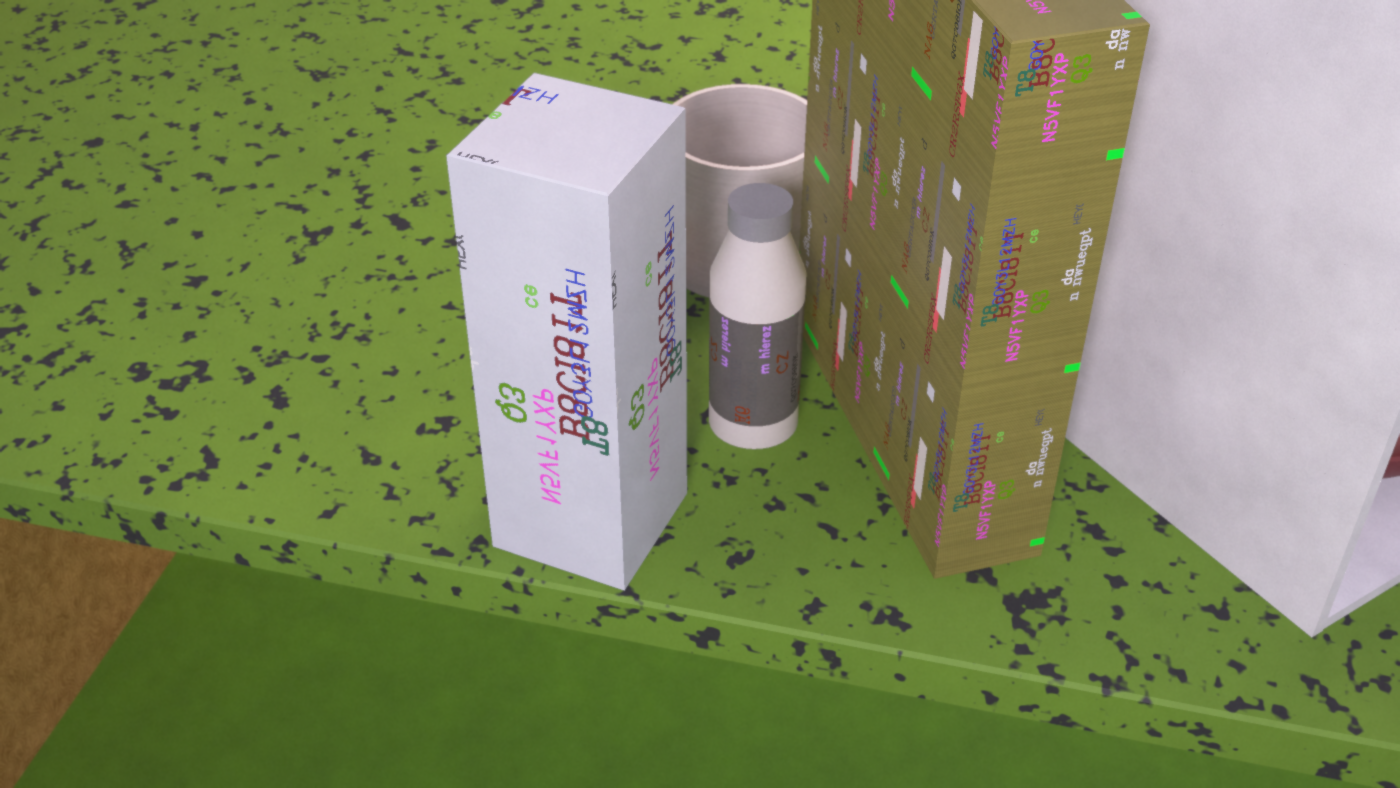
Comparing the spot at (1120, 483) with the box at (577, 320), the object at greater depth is the spot at (1120, 483).
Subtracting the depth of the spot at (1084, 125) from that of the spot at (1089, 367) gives 184 millimetres.
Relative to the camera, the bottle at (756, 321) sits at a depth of 741 millimetres.
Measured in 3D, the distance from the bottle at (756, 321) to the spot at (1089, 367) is 165 millimetres.
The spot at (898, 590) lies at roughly 721 millimetres from the camera.
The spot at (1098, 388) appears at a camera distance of 764 millimetres.
